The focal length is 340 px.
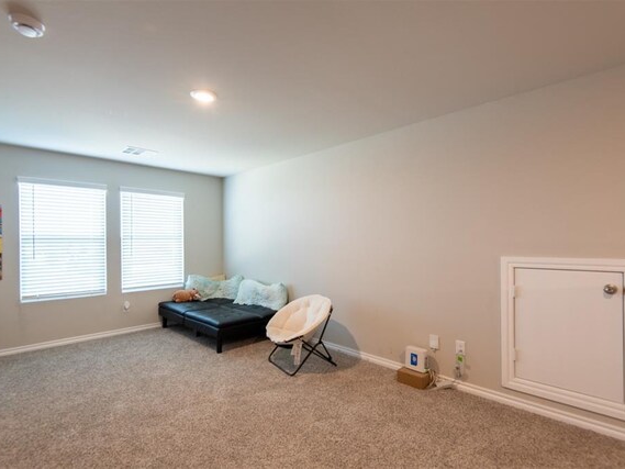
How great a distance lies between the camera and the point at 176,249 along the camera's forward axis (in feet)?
17.3

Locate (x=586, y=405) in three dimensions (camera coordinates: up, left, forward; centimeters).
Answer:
(-117, -186, 235)

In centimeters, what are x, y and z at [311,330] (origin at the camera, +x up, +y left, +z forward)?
(-91, 1, 324)

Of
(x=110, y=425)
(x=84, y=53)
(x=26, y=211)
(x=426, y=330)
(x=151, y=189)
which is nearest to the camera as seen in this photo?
(x=84, y=53)

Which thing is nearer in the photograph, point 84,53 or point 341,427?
point 84,53

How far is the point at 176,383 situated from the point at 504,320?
2.85 metres

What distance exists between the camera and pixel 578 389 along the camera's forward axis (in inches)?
94.1

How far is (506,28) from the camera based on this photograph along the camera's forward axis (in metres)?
1.84

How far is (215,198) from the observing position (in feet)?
18.8

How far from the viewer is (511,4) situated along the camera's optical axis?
1.67 meters

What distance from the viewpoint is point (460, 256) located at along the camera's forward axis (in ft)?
9.75

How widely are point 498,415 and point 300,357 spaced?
1776 mm

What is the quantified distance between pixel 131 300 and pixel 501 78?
4.96 metres

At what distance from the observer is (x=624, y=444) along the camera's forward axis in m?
2.18

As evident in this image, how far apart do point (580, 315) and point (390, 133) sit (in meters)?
2.20

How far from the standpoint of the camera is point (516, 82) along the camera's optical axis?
247 centimetres

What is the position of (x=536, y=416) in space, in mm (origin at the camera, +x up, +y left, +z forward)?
(-1328, -1629, 2505)

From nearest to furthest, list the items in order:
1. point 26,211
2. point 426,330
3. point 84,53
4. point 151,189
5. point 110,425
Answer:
point 84,53 < point 110,425 < point 426,330 < point 26,211 < point 151,189

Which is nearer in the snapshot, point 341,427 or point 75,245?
point 341,427

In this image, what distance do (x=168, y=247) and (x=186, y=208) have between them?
68 centimetres

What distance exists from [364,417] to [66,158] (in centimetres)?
450

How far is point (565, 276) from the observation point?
96.3 inches

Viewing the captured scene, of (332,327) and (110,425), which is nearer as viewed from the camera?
(110,425)
